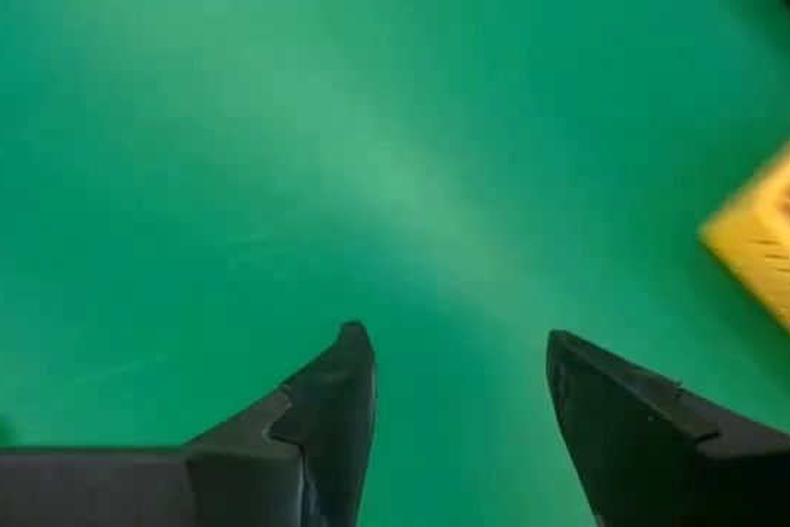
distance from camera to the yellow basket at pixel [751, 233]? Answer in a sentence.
The camera sees the yellow basket at a depth of 16.9 cm.

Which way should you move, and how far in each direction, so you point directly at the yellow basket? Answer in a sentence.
To line the gripper up with the yellow basket, it should move 10.8 cm right and 0.7 cm up.

